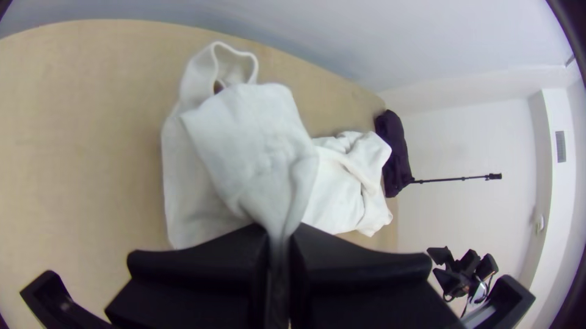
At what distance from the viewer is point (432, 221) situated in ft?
4.766

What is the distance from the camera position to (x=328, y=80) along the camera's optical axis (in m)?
0.421

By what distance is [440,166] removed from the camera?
1433 millimetres

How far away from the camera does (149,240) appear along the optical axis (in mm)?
170

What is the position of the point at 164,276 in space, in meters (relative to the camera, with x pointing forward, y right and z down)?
(0.040, -0.027, 0.026)

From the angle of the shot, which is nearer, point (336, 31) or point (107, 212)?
point (107, 212)

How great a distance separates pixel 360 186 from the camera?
14.15 inches

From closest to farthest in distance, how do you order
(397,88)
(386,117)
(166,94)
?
(166,94) < (386,117) < (397,88)

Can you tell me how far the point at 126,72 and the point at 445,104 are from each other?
184.2cm

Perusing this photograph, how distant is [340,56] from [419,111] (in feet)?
4.334

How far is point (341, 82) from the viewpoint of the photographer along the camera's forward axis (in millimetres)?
465

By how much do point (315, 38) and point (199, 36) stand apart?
0.366 meters

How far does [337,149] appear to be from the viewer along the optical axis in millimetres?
336

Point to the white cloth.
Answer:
(257, 152)

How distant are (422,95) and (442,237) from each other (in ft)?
4.094

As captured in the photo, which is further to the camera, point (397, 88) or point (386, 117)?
point (397, 88)

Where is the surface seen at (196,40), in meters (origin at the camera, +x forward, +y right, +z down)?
(0.218, -0.104, -0.164)

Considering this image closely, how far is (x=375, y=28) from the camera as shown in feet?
1.379
